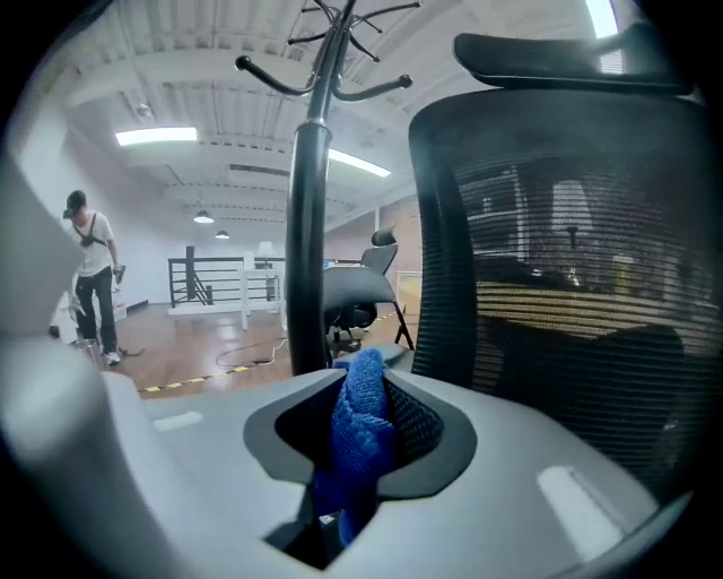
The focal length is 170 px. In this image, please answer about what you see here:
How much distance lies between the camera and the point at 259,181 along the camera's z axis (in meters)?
3.137

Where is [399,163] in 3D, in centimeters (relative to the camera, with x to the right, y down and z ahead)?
(69.1, -243.3, 292.5)

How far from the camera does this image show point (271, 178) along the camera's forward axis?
3073mm

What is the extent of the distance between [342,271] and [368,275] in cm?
14.7

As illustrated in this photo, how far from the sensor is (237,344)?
149.8cm

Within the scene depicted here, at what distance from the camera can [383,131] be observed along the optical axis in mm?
2082

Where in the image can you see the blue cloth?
(363,435)

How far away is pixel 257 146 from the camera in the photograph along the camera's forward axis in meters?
2.283

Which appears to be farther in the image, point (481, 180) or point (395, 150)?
point (395, 150)

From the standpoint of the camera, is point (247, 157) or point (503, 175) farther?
point (247, 157)

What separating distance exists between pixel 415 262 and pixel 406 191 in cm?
159.0

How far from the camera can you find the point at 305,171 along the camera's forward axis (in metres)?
0.181

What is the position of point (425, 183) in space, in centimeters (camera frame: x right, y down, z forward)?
(6.0, -10.1, 14.8)

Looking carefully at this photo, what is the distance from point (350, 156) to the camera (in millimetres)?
2112

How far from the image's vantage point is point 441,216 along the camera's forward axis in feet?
0.448

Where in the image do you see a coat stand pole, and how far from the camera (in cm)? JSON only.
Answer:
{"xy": [307, 225], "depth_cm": 19.2}

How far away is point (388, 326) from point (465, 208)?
234.1cm

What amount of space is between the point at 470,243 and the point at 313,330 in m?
0.196

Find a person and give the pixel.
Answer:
(93, 278)

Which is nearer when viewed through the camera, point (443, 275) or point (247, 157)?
point (443, 275)
